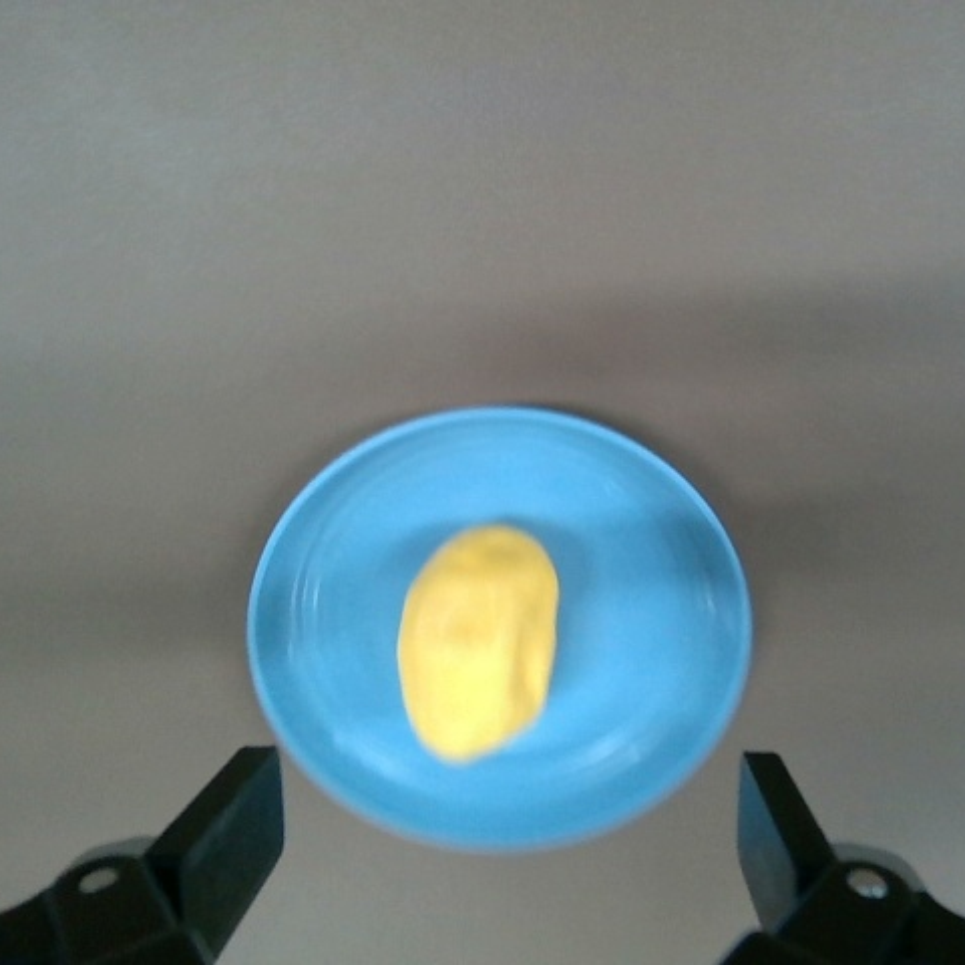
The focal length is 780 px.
**how far left or right do the fingers have to go to be in line with the potato located at <477, 624>
1. left: 0.8 inches
2. right: 0.8 inches**
1.

**distance left right from fingers to the plate located at <656, 618>?
1. left: 1.9 inches
2. right: 1.9 inches**
2.

**How far forward until the jaws are level with the plate located at <656, 618>?
1. 6.5 inches
2. 3.9 inches**
1.

**Along the tool's pointing axis, how far past the tip is the potato located at <477, 624>?
1. 2.7 inches
2. 4.5 inches**
2.

